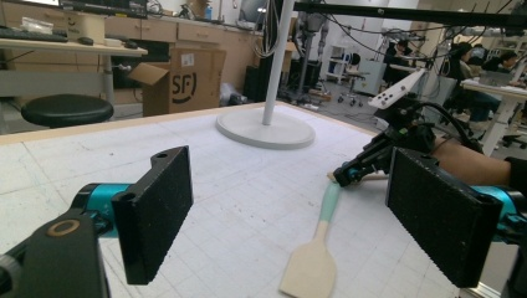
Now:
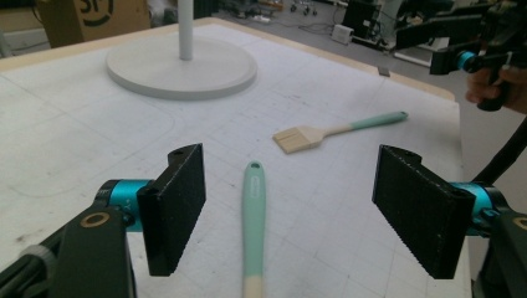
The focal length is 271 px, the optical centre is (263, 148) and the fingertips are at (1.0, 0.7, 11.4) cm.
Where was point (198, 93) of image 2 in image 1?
[276, 144]
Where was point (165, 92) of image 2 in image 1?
[255, 141]
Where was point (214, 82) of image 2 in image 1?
[286, 139]
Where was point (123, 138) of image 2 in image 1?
[233, 163]
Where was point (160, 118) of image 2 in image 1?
[253, 156]
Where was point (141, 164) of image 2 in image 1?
[245, 176]
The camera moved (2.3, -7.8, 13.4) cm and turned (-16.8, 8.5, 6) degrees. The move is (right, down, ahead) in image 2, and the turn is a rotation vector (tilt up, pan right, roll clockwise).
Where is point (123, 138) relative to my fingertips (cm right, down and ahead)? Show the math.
Same point in image 1: (233, 163)
Lens distortion: small
Without the rotation = (233, 163) rotated by (16.8, -8.5, -6) degrees = (187, 87)
Disparity in x = 187 - 123 = 64 px
Pixels from centre = 187 - 263 = -76 px
Depth = (focal length * move right - pixels from centre * move ahead) / disparity = (271 * 2.3 - (-76) * 13.4) / 64 = (623.3 - (-1018.4)) / 64 = 1641.7 / 64 = 25.7 cm
Right of the camera = (x - centre x) * depth / focal length = (123 - 263) * 25.7 / 271 = -13.3 cm
Down from the camera = (y - centre y) * depth / focal length = (138 - 148) * 25.7 / 271 = -0.9 cm
From the fingertips = (right, down, depth) - fingertips = (-13.3, -0.9, 25.7) - (1.0, 0.7, 11.4) = (-14.3, -1.6, 14.3) cm
Is that point where the fingertips would close? no
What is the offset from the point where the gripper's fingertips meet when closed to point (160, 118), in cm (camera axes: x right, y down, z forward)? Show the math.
Same point in image 1: (253, 156)
Lens distortion: small
Without the rotation = (253, 156) rotated by (16.8, -8.5, -6) degrees = (208, 78)
Disparity in x = 208 - 160 = 48 px
Pixels from centre = 208 - 263 = -55 px
Depth = (focal length * move right - pixels from centre * move ahead) / disparity = (271 * 2.3 - (-55) * 13.4) / 48 = (623.3 - (-737)) / 48 = 1360.3 / 48 = 28.3 cm
Right of the camera = (x - centre x) * depth / focal length = (160 - 263) * 28.3 / 271 = -10.8 cm
Down from the camera = (y - centre y) * depth / focal length = (118 - 148) * 28.3 / 271 = -3.1 cm
From the fingertips = (right, down, depth) - fingertips = (-10.8, -3.1, 28.3) - (1.0, 0.7, 11.4) = (-11.8, -3.8, 16.9) cm
Is that point where the fingertips would close? no
